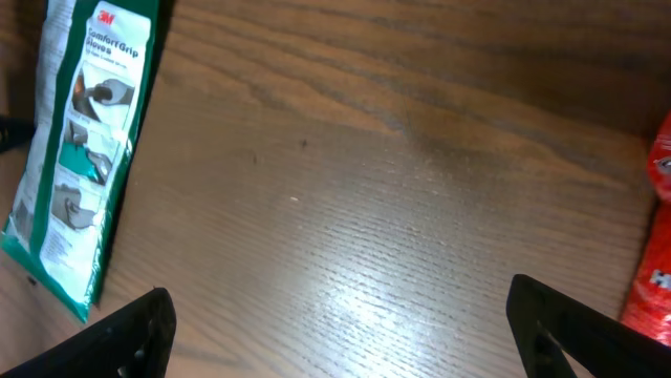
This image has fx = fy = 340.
depth to the spot at pixel (296,39): 0.207 m
farther from lens, the spot at pixel (527,149) or the spot at pixel (376,337): the spot at pixel (376,337)
range to the spot at pixel (483,48): 0.169 m
how much farther the spot at pixel (67,98) is than the spot at pixel (435,88): 0.087 m
the spot at pixel (561,260) observed depth: 0.162 m
est. distance the spot at pixel (376,337) to the spot at pixel (296,39): 0.186 m
